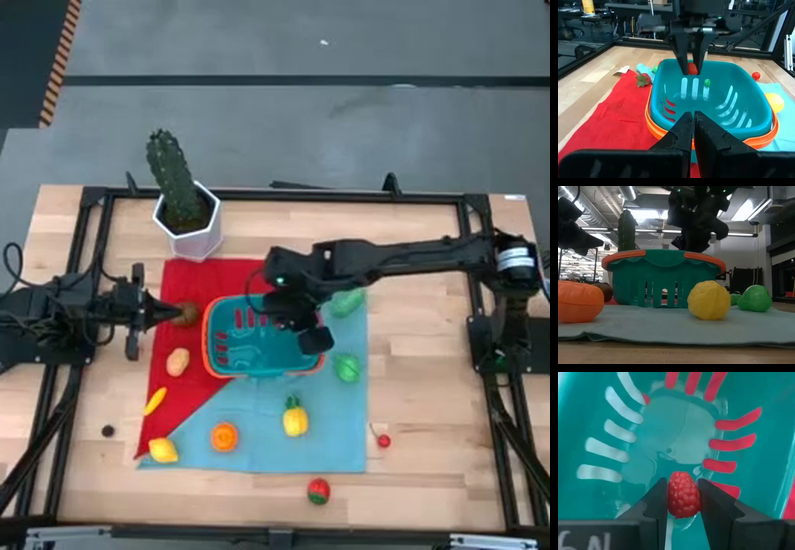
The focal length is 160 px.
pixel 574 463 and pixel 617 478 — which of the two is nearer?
pixel 574 463

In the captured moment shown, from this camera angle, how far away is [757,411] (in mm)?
162

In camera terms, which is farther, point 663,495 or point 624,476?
point 624,476

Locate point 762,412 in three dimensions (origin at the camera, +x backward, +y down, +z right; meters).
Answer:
(-0.154, -0.045, 0.079)

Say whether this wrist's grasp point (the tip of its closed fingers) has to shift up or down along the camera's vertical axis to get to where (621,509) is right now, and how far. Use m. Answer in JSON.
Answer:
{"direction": "down", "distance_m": 0.039}

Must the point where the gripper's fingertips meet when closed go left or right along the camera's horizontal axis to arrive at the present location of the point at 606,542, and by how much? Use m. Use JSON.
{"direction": "left", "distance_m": 0.017}

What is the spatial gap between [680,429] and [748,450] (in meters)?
0.09

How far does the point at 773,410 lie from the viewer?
0.460ft

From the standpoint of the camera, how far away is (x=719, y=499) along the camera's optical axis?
78 millimetres

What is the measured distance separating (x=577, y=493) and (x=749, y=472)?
15.7 centimetres

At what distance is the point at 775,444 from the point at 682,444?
10.5cm

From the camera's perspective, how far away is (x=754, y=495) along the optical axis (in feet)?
0.42

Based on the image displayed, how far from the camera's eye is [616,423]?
18.3 centimetres

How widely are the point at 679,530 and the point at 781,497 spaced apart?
0.11 m

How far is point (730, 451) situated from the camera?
0.616 ft

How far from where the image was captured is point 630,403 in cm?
19.1

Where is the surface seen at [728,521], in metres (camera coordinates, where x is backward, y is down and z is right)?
(-0.068, 0.025, 0.021)

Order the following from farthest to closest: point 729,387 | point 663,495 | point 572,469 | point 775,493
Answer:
point 729,387 → point 572,469 → point 775,493 → point 663,495

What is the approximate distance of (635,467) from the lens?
199 mm

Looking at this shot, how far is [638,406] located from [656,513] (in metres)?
0.17

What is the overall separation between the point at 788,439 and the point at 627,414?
163 mm

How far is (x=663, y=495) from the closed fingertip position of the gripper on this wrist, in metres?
0.03

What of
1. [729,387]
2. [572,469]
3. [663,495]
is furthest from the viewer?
[729,387]

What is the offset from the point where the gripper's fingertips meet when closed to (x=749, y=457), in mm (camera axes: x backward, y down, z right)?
(-43, -21, 65)

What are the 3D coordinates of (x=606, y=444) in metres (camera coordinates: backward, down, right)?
(-0.176, -0.019, -0.080)

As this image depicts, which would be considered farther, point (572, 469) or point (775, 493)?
point (572, 469)

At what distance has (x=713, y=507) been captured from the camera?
81mm
